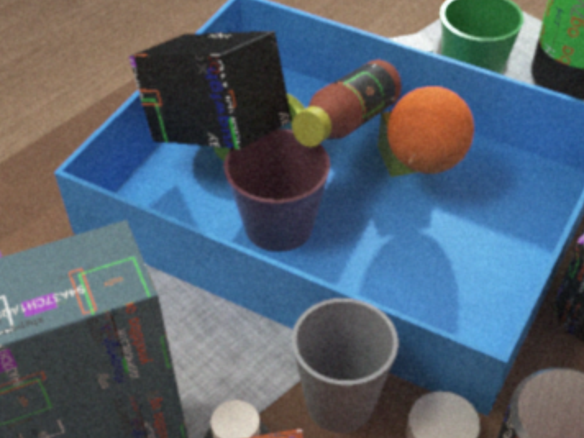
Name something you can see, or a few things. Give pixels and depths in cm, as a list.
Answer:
- box (212, 89): 71.2 cm
- cup (278, 177): 78.6 cm

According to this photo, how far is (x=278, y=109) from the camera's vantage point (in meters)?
0.749

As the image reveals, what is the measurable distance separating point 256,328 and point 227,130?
165 millimetres

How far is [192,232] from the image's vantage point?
2.248ft

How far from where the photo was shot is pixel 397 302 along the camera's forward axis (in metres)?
0.724

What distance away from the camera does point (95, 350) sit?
0.483 metres

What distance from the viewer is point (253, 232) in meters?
0.749

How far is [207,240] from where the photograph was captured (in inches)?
26.87

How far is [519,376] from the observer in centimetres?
67.6

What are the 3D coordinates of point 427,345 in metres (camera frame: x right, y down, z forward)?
(0.100, 0.093, 0.629)

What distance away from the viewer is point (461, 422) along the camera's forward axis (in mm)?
622

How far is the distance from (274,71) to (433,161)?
154 millimetres

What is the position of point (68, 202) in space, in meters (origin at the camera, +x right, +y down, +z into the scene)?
(-0.194, -0.014, 0.752)
